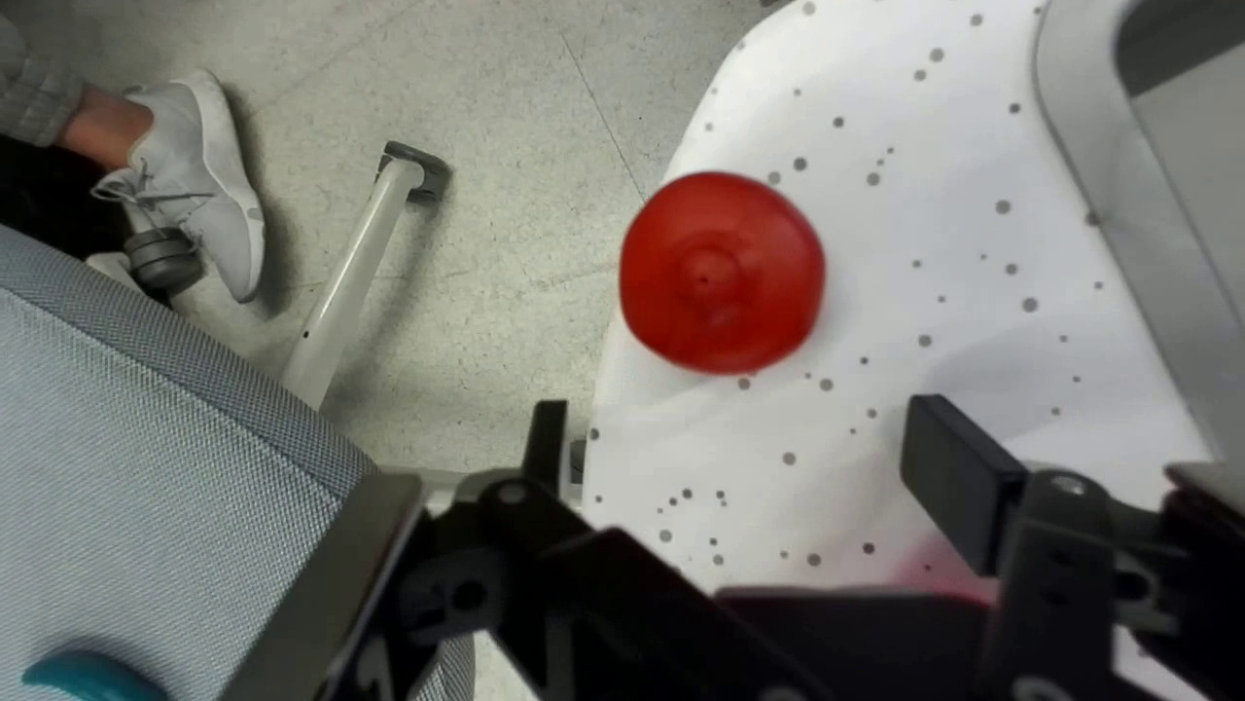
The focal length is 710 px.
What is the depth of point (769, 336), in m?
0.143
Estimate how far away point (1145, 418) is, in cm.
15.8
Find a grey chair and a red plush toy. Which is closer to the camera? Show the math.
Grey chair: at (195, 467), depth: about 30.7 cm
Red plush toy: at (722, 273), depth: about 14.0 cm
Compare the depths: 14.0 < 30.7
Closer: red plush toy
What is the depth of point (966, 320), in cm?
16.2
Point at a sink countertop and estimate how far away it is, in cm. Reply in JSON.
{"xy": [828, 127], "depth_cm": 16.2}
